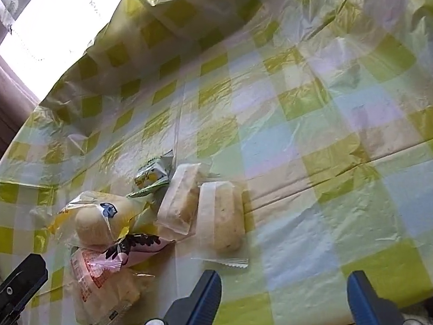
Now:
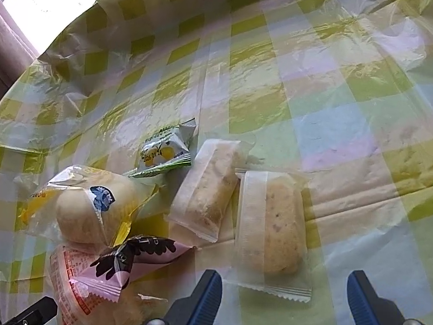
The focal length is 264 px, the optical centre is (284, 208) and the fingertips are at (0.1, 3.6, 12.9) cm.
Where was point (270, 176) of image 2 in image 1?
[218, 184]
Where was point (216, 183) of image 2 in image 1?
[186, 194]
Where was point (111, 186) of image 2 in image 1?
[114, 202]
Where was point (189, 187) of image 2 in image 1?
[168, 199]
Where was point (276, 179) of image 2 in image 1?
[222, 186]
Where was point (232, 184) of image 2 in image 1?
[197, 194]
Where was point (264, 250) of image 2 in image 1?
[214, 234]
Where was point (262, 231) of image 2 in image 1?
[212, 221]
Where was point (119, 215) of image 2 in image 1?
[121, 221]
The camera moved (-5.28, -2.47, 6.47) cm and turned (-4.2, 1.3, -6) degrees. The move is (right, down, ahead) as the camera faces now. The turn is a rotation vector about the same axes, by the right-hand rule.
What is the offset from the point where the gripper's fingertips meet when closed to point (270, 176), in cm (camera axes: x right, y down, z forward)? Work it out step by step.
In image 1: (218, 184)
Lens distortion: small
With the camera's turn undone = (218, 184) rotated by (4.2, -1.3, 6) degrees = (215, 157)
Disparity in x = 215 - 270 = -55 px
Pixels from centre = 215 - 284 = -69 px
Depth = (focal length * move right - pixels from centre * move ahead) / disparity = (264 * (-5.28) - (-69) * 6.47) / (-55) = (-1393.92 - (-446.43)) / (-55) = -947.49 / (-55) = 17.2 cm
Right of the camera = (x - centre x) * depth / focal length = (270 - 284) * 17.2 / 264 = -0.9 cm
Down from the camera = (y - centre y) * depth / focal length = (176 - 208) * 17.2 / 264 = -2.1 cm
Offset = (right, down, depth) - fingertips = (-0.9, -2.1, 17.2) - (0.1, 3.6, 12.9) = (-1.0, -5.7, 4.3) cm
Between the fingers? no
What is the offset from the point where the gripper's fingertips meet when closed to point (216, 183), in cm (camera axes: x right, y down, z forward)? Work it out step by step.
In image 1: (186, 194)
Lens distortion: too large to triangulate
Depth by eye ≈ 18.0 cm
Right of the camera ≈ -4.8 cm
Down from the camera ≈ -1.8 cm
Offset = (right, down, depth) - fingertips = (-4.8, -1.8, 18.0) - (0.1, 3.6, 12.9) = (-4.9, -5.4, 5.1) cm
Between the fingers? no
